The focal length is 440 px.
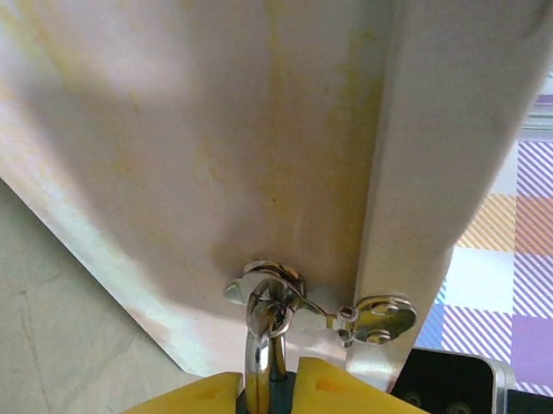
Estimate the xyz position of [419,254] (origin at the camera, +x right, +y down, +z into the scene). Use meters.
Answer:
(0.024, 0.008, 0.073)

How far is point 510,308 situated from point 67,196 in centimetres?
65.7

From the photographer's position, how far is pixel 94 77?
2.43 inches

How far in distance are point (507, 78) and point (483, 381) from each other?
0.142 meters

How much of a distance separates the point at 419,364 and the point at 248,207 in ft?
0.412

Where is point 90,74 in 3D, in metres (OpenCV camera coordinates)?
(-0.026, -0.019, 0.061)

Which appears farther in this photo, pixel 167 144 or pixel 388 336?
pixel 388 336

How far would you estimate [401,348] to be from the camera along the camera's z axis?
0.108 meters

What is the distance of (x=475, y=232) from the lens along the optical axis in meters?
0.660

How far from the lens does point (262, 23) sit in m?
0.050

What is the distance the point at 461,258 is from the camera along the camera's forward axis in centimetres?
65.2

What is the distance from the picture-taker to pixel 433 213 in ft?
0.210

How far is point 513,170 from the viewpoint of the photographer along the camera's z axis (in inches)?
26.74

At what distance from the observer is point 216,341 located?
14.7 centimetres

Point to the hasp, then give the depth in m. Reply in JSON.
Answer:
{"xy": [271, 289], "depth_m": 0.090}

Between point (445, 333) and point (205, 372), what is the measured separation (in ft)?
1.708

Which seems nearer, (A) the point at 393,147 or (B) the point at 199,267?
(A) the point at 393,147

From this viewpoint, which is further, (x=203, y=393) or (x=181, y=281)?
(x=181, y=281)
